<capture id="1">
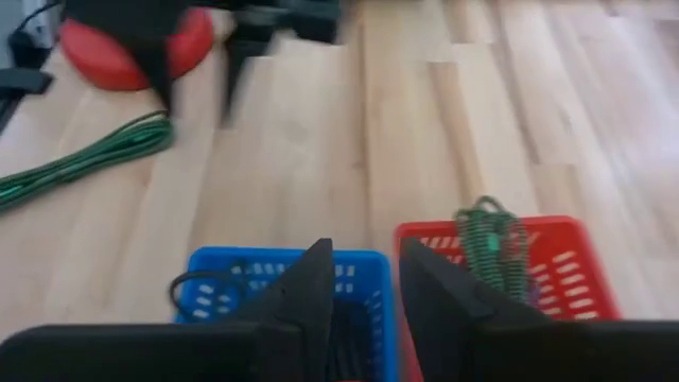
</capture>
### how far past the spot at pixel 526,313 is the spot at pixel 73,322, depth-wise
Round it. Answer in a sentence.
From the viewpoint, the spot at pixel 73,322 is farther than the spot at pixel 526,313 by approximately 17 cm.

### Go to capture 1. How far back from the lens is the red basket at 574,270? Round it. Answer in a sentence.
The red basket at 574,270 lies at roughly 20 cm from the camera.

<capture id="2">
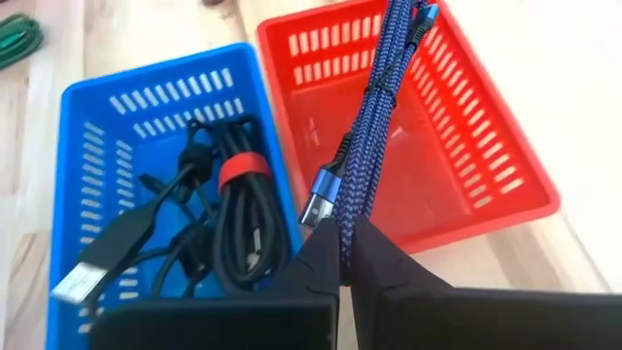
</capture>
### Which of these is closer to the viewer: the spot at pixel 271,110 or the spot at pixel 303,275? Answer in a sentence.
Looking at the spot at pixel 271,110 and the spot at pixel 303,275, what sits nearer the lens is the spot at pixel 303,275.

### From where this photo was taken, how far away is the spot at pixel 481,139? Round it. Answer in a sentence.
The spot at pixel 481,139 is at a depth of 18 cm.

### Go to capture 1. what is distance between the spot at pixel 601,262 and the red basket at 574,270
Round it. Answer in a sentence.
Taking depth into account, the spot at pixel 601,262 and the red basket at 574,270 are 7 cm apart.

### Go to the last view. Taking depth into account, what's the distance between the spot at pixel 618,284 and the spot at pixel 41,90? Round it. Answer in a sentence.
The estimated distance from the spot at pixel 41,90 to the spot at pixel 618,284 is 42 cm.

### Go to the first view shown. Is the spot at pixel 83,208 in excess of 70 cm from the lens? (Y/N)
N

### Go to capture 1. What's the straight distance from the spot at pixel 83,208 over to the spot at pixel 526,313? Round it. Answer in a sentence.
The distance separating the spot at pixel 83,208 and the spot at pixel 526,313 is roughly 32 cm.

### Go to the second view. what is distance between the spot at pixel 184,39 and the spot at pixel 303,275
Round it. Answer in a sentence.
The estimated distance from the spot at pixel 303,275 to the spot at pixel 184,39 is 26 cm.

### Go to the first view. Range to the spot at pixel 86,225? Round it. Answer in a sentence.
The picture puts the spot at pixel 86,225 at a depth of 27 cm.

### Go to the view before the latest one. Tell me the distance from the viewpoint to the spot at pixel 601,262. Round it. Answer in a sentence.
From the lens, the spot at pixel 601,262 is about 25 cm away.

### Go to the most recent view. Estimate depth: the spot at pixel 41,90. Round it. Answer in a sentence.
The spot at pixel 41,90 sits 25 cm from the camera.

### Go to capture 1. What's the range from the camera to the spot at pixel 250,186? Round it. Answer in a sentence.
The distance between the lens and the spot at pixel 250,186 is 28 cm.

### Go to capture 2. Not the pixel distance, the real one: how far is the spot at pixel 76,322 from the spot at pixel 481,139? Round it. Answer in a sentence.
The segment joining the spot at pixel 76,322 and the spot at pixel 481,139 has a length of 22 cm.

